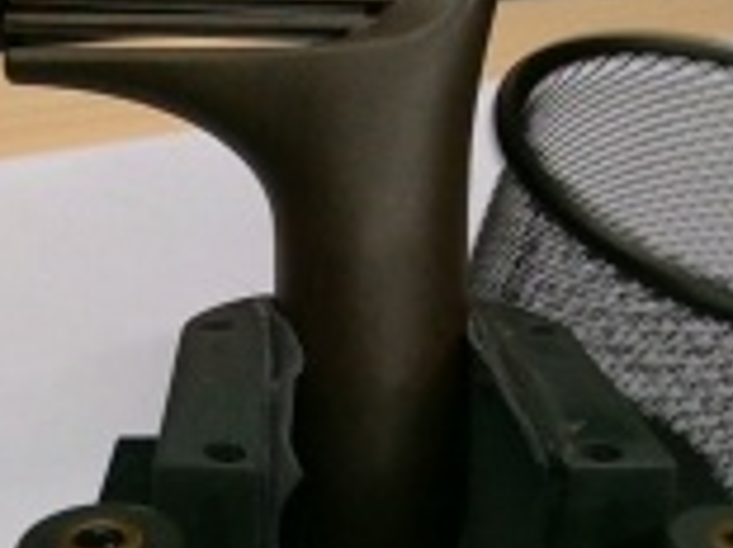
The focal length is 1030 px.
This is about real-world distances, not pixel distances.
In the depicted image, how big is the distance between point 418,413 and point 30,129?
0.956 feet

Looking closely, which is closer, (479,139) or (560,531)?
(560,531)

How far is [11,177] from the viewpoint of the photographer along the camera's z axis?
301 millimetres

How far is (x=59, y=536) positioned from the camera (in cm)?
6.9

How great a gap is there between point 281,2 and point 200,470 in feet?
0.15

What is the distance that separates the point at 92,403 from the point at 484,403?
16.4 centimetres

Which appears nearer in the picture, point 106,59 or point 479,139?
point 106,59

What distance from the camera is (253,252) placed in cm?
29.5

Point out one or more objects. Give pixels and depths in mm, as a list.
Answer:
- dark comb (375, 295): 96 mm

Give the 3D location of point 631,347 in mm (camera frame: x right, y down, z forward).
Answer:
(40, 12, 160)

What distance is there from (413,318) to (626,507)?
29 millimetres

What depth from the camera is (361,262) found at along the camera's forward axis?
9.6cm

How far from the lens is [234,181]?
32.1 centimetres

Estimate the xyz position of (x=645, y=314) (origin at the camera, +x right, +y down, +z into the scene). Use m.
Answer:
(0.041, 0.006, 0.155)

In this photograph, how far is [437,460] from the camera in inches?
3.83

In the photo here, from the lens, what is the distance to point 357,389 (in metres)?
0.10

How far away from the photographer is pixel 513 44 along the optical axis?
45.7 cm

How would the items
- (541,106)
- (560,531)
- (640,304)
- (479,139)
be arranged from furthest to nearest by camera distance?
(479,139) → (541,106) → (640,304) → (560,531)
